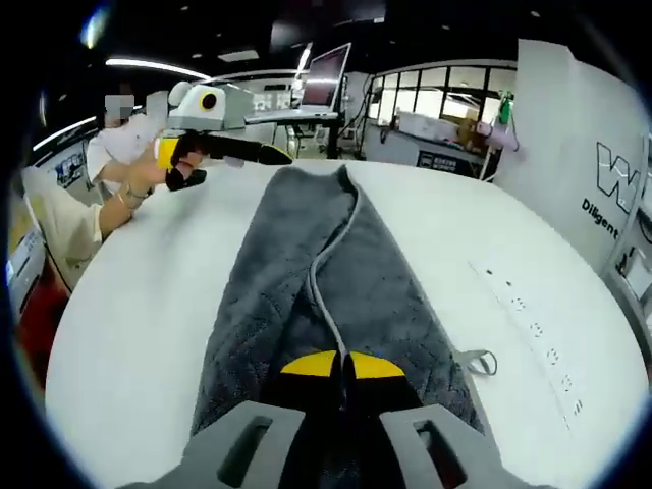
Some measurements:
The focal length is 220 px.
What distance separates the point at (x=314, y=349) from the camera in centimetres? 13.4 cm
Where along the depth axis is the point at (x=259, y=268), counting from the camera in centimetres? 18.6 cm
How much distance separates the camera from the point at (x=194, y=179) in centimetres? 36.4 cm
Find the depth of the point at (x=165, y=356). I need it in centimetres. 11.1 cm
How far does the point at (x=188, y=182) lie from the point of view of this shot in centimetres? 36.1 cm
How far away does the point at (x=352, y=262) sit from the point where this was shot in centimetres? 21.3 cm
Is the point at (x=292, y=292) in excess of 20 cm from the lens? no
How much distance lies between the point at (x=165, y=356) and the point at (x=292, y=292), point to point in centimetres? 12.1 cm
